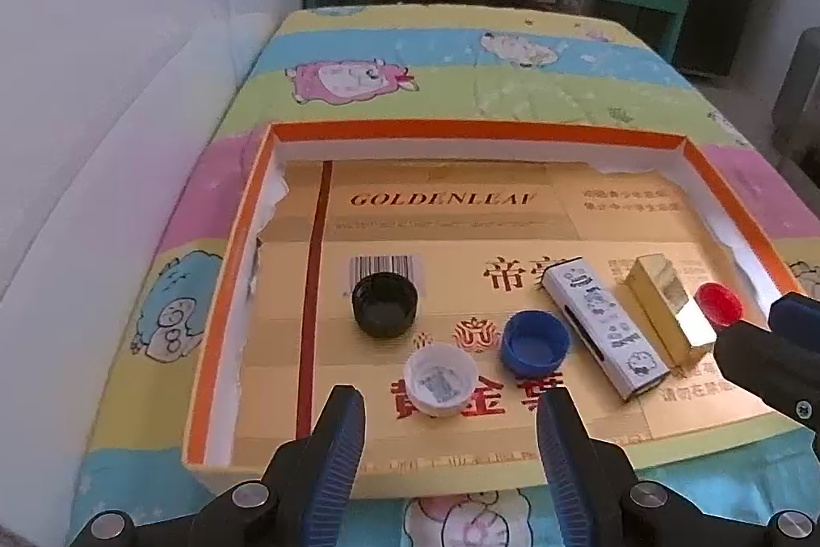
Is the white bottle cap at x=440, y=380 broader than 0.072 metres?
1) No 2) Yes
1
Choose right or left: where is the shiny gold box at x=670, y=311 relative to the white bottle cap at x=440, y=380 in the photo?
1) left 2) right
2
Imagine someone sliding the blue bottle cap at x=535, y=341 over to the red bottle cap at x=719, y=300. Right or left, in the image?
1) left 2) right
2
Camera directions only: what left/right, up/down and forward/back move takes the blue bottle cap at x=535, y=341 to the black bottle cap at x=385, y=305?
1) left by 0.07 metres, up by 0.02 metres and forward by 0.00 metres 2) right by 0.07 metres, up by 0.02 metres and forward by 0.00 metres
1
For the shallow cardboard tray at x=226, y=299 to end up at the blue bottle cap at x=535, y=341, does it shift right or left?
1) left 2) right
2
